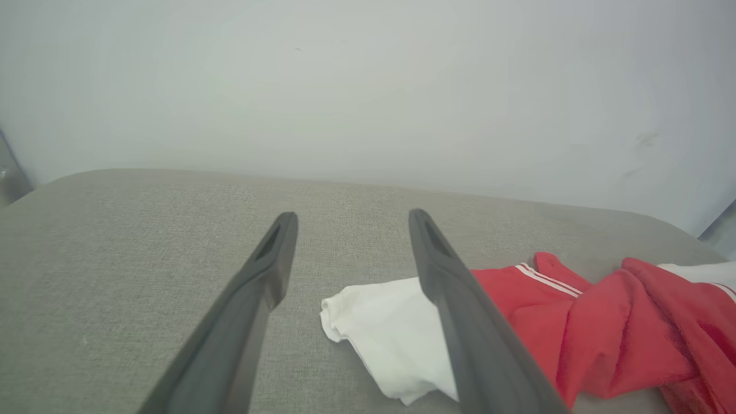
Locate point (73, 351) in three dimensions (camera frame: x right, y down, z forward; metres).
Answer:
(-0.198, 0.104, 0.177)

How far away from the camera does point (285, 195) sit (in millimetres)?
376

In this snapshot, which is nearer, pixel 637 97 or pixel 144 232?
pixel 144 232

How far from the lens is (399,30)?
18.40 inches

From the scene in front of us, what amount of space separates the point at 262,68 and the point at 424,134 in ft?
1.070

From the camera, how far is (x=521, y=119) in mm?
586

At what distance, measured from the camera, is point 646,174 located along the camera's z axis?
71.8 cm

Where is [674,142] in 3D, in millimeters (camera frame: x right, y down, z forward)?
(790, -143, 674)

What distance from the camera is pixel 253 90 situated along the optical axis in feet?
1.615

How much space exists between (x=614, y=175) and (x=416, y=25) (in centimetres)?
65.3

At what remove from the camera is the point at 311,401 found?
17.9cm

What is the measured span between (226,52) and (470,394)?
54.9 centimetres

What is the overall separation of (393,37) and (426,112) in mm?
150

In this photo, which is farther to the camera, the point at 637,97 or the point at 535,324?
the point at 637,97

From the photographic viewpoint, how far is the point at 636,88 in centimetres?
57.7

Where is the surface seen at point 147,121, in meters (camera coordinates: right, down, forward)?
(-0.398, -0.141, 0.498)

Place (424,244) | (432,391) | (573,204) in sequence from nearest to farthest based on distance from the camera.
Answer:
1. (424,244)
2. (432,391)
3. (573,204)

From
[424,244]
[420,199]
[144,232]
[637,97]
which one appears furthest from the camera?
[637,97]

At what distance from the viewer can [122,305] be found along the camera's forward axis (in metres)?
0.209

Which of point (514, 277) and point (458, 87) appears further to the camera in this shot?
point (458, 87)

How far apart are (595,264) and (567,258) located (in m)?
0.041

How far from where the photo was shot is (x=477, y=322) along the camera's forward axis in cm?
6.3

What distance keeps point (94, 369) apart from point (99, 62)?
0.500 metres
